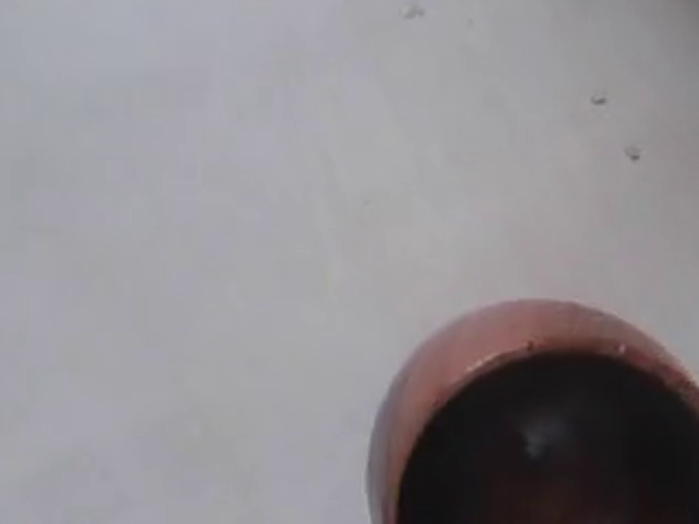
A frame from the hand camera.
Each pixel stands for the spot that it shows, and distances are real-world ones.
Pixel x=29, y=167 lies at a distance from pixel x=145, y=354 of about 2.1 in.
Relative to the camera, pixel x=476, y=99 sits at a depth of 10.5 in.
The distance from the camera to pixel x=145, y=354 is 10.7 in.
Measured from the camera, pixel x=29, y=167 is 10.8 in away.
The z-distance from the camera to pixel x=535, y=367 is 9.1 in.
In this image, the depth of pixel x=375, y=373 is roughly 10.5 in.
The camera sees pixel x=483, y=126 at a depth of 10.5 in.
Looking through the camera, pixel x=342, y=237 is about 10.6 in away.
